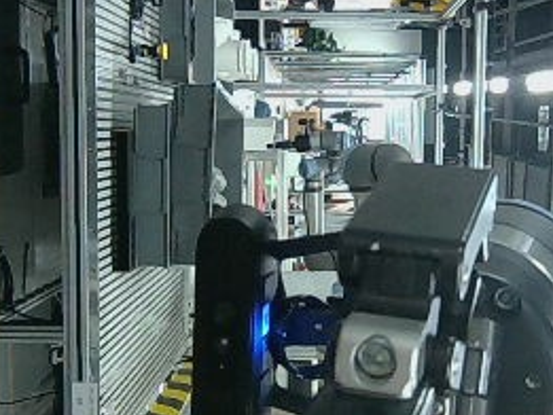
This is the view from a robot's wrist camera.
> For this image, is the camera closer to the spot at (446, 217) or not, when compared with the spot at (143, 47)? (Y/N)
Y
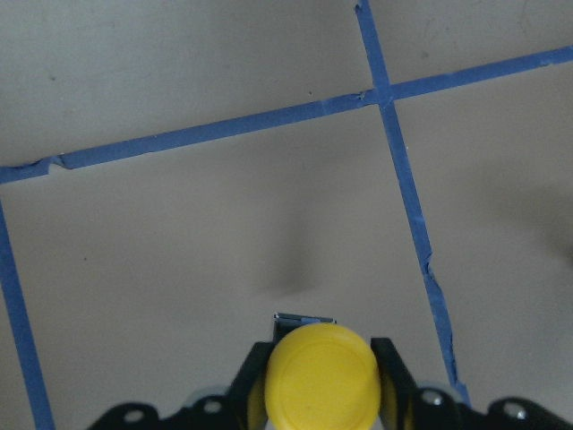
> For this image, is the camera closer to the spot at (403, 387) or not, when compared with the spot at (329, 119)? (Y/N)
Y
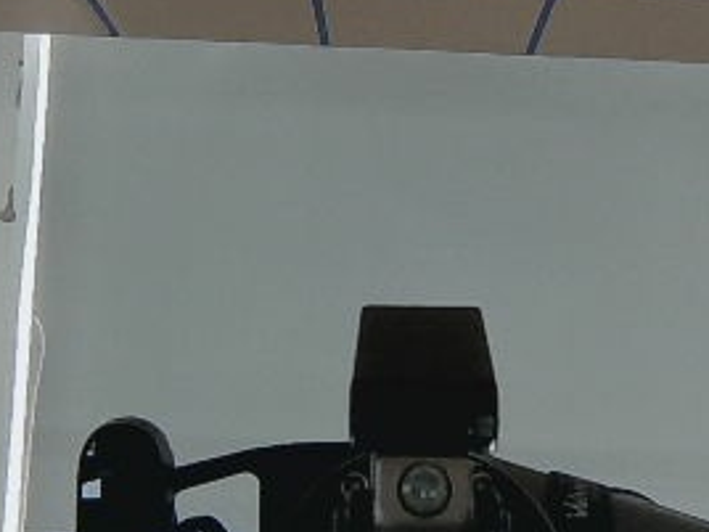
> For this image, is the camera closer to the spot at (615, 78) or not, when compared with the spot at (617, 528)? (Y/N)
N
